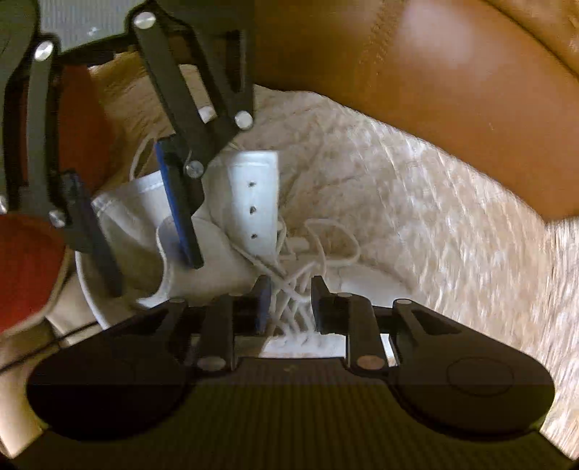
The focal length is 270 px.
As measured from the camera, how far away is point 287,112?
1.271ft

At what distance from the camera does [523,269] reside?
1.058 feet

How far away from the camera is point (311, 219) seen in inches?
12.70

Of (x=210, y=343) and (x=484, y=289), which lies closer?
(x=210, y=343)

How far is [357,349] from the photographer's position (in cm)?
6.3

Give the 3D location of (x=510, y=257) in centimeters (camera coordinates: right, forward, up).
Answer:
(34.9, 32.9, -3.9)

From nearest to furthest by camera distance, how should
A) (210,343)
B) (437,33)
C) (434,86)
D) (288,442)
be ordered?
(288,442) → (210,343) → (437,33) → (434,86)

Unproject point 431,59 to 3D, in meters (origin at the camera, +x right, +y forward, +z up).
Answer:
(0.200, 0.293, 0.251)

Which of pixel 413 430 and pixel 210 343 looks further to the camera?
pixel 210 343

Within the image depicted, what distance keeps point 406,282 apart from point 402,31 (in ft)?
1.139

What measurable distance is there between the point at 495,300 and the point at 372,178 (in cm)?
26.0

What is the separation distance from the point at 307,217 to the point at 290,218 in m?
0.020

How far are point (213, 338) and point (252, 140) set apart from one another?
33.4 centimetres

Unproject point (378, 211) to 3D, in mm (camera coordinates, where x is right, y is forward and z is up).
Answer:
(110, 337, 27)

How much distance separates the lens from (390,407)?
4.3 cm

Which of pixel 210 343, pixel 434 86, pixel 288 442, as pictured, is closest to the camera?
pixel 288 442

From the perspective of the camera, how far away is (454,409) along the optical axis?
0.127 feet

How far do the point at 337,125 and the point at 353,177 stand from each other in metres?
0.093

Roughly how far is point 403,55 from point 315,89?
158 mm

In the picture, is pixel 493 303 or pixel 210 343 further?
pixel 493 303

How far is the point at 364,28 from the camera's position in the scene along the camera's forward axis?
0.978ft

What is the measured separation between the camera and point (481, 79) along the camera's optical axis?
0.278 metres

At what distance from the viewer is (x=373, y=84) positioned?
360 millimetres
